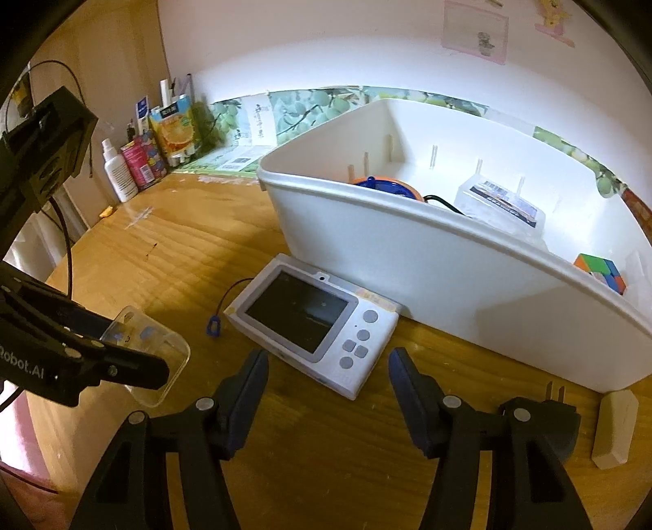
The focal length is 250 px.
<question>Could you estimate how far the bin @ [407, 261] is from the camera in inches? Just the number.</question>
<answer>4.4</answer>
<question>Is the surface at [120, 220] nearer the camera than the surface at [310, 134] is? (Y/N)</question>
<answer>N</answer>
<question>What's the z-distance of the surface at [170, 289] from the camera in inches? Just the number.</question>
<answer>7.4</answer>
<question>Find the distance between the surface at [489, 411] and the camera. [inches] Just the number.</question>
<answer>4.4</answer>
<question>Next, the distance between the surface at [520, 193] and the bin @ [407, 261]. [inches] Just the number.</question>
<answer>10.0</answer>
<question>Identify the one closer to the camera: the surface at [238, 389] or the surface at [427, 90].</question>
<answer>surface at [238, 389]</answer>
